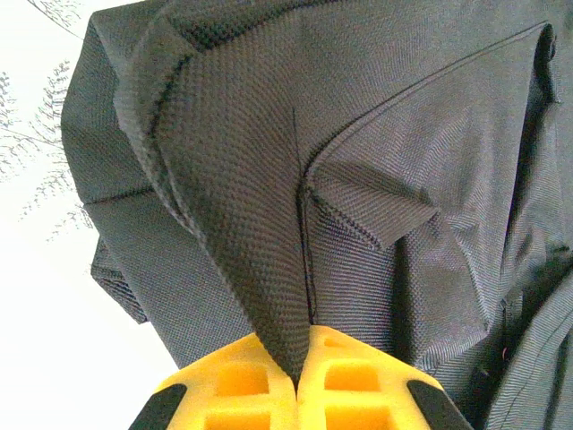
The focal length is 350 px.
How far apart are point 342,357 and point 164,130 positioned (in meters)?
0.06

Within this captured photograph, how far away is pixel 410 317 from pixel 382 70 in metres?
0.10

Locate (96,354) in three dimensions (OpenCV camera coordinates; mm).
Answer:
(-85, 61, 152)

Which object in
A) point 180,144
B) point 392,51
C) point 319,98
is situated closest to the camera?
point 180,144

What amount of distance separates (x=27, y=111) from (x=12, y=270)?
62 mm

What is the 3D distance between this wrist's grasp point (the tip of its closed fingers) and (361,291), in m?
0.04

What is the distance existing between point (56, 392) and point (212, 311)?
0.283 ft

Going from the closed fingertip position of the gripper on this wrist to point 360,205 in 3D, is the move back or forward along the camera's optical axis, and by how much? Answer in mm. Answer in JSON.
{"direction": "forward", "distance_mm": 22}

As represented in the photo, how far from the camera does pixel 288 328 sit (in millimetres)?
74

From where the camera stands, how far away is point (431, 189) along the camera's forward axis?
0.15m

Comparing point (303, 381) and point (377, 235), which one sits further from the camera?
point (377, 235)

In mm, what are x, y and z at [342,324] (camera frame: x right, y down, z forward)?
(18, 37, 118)

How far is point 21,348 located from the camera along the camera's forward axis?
13.6 centimetres

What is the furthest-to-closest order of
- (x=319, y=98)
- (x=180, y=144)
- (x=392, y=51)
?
(x=392, y=51), (x=319, y=98), (x=180, y=144)

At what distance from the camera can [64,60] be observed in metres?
0.14

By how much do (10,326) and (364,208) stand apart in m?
0.14

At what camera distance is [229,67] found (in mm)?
70

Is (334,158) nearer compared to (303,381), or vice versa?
(303,381)

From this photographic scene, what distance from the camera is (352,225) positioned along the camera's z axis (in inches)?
4.44

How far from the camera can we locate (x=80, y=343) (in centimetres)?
14.8

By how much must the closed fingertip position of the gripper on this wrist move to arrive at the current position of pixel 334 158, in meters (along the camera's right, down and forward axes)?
(0.013, -0.053, 0.021)

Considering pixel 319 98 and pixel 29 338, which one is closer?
pixel 319 98

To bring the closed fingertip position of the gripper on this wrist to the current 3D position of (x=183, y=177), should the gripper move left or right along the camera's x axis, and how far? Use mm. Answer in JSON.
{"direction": "left", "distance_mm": 21}

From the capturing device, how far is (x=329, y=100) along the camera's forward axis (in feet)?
0.37

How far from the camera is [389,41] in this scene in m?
0.13

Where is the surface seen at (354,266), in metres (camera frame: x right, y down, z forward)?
(0.022, 0.017, 0.120)

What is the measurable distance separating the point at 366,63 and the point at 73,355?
0.17m
